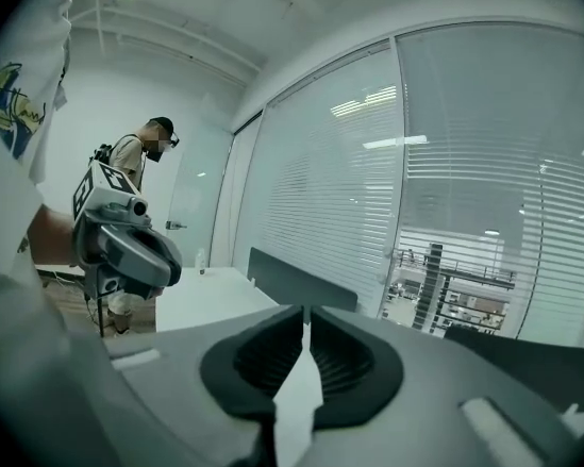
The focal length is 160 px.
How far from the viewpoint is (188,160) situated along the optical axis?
1901 millimetres

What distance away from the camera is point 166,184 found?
1.781 m

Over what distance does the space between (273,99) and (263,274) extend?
1.574m

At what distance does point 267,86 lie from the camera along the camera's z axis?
1526mm

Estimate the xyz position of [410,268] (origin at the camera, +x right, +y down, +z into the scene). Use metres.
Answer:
(0.379, 0.118, 0.435)

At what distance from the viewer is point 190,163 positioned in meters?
1.922

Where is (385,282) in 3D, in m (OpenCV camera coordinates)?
(0.315, 0.170, 0.481)

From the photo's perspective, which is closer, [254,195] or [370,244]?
[370,244]

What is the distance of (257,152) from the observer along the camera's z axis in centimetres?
130.8

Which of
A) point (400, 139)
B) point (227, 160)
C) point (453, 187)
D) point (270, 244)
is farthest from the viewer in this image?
point (227, 160)

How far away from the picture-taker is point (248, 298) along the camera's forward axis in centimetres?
88.6

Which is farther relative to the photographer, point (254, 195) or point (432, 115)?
point (254, 195)

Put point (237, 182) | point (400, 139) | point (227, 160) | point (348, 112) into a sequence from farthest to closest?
1. point (227, 160)
2. point (237, 182)
3. point (348, 112)
4. point (400, 139)

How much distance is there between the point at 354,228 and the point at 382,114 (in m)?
0.530

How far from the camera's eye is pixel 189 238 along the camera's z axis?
2.008m

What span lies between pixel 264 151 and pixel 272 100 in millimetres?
625

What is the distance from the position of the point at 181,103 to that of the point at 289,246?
2.718 metres

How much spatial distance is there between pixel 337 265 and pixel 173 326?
72.2cm

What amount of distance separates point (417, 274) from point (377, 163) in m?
0.445

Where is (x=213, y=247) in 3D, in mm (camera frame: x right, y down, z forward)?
(-1057, 189, 2064)

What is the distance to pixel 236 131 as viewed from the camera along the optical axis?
2011mm

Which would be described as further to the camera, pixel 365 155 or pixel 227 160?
pixel 227 160

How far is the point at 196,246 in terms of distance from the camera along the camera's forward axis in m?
2.064
